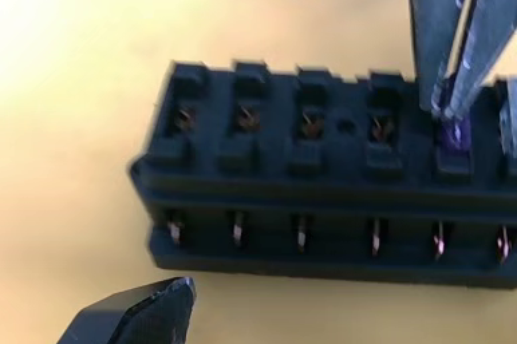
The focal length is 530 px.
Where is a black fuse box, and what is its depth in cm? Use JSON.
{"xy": [311, 173], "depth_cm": 11.1}
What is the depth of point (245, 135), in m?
0.113
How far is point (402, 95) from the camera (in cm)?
12.0
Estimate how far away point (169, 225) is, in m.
0.124
